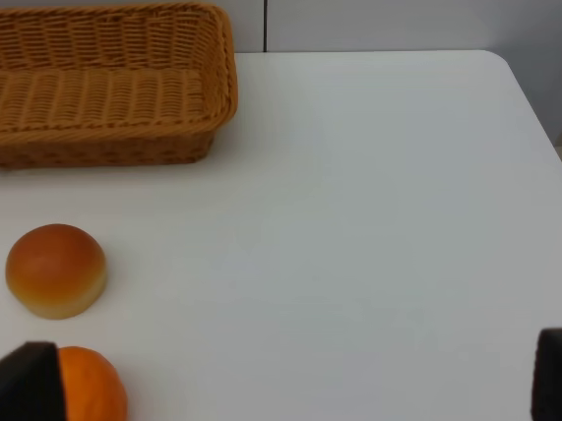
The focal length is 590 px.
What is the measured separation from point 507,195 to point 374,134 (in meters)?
0.132

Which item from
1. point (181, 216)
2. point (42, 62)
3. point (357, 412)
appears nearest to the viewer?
point (357, 412)

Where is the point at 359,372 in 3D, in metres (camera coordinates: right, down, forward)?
(0.053, 0.109, 0.400)

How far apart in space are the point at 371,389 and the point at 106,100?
1.236 feet

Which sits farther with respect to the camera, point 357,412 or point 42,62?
point 42,62

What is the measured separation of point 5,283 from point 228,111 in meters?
0.219

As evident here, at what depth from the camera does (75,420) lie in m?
0.329

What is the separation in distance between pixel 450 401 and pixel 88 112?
41.0 cm

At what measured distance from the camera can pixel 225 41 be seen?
0.552 metres

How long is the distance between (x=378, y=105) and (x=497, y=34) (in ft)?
0.546

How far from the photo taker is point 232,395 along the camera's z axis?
388 millimetres

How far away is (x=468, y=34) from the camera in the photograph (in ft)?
2.119

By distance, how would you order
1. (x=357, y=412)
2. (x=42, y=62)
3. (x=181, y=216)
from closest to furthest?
(x=357, y=412)
(x=181, y=216)
(x=42, y=62)

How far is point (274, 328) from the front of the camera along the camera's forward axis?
42.3 cm

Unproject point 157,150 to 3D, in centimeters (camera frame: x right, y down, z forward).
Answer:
(-10.7, -5.2, 51.5)

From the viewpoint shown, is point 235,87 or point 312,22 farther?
point 312,22

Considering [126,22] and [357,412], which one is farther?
[126,22]

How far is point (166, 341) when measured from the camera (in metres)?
0.415

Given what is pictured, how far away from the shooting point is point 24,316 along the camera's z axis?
43.0 cm

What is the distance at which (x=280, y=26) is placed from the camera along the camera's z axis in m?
0.630

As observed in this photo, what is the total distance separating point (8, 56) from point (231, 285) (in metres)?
0.354

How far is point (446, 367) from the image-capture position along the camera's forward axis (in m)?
0.403

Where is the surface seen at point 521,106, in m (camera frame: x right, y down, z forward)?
(0.238, -0.103, 0.597)
